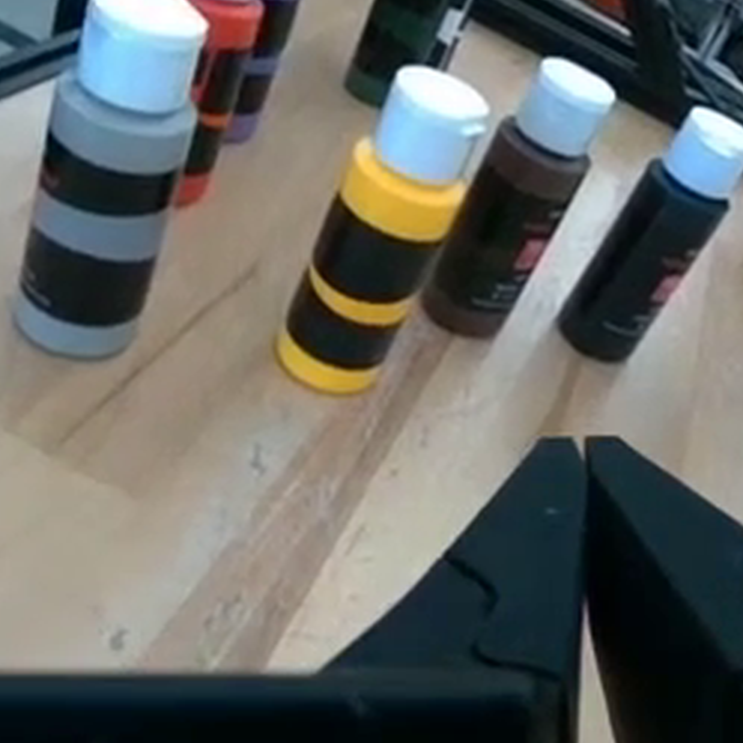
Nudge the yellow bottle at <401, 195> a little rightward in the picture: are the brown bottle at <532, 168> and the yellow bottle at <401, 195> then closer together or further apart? Closer together
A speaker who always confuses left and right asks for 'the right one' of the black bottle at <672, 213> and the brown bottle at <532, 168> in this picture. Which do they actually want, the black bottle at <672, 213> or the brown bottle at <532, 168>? The brown bottle
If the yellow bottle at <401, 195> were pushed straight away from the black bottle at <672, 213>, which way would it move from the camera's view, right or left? Left
